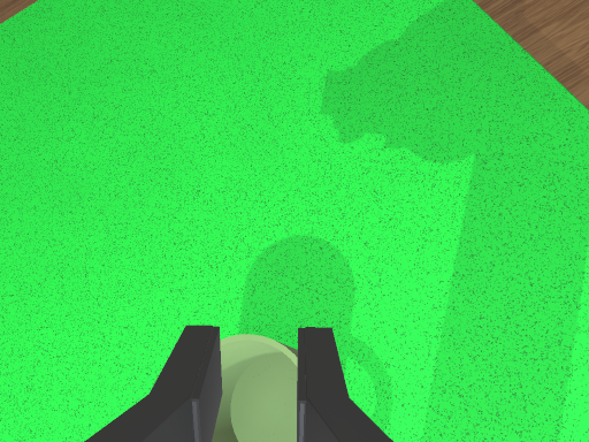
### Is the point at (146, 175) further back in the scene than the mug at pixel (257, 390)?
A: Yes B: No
A

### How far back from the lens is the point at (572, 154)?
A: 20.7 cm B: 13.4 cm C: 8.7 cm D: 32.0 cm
D

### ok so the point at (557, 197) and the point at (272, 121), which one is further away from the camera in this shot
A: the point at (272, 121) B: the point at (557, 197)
A

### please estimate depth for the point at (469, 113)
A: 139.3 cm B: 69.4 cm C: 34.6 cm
C

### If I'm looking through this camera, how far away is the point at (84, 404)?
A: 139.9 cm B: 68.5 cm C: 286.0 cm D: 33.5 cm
D

